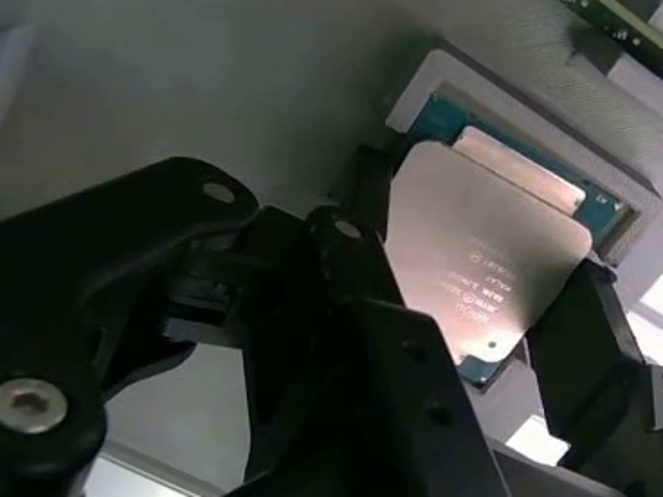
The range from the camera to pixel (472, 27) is 0.14 metres.
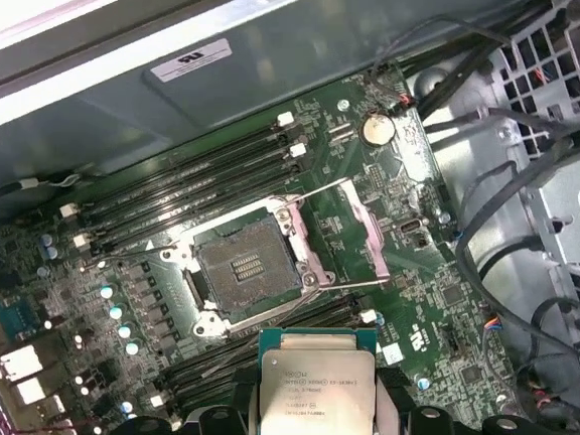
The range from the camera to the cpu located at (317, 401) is 0.14 metres.
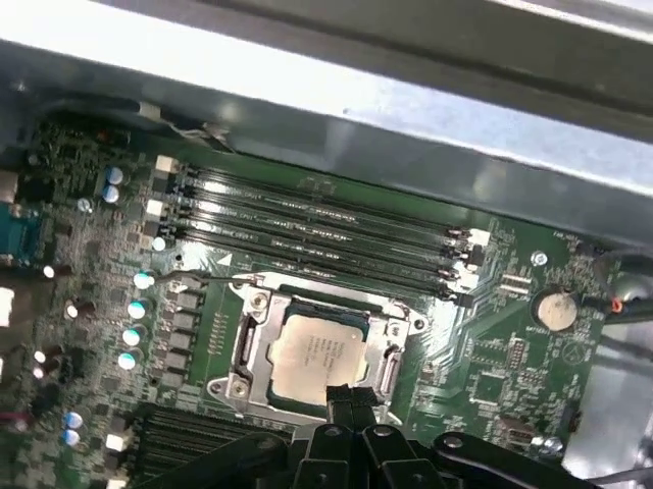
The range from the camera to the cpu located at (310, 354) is 0.20 metres.
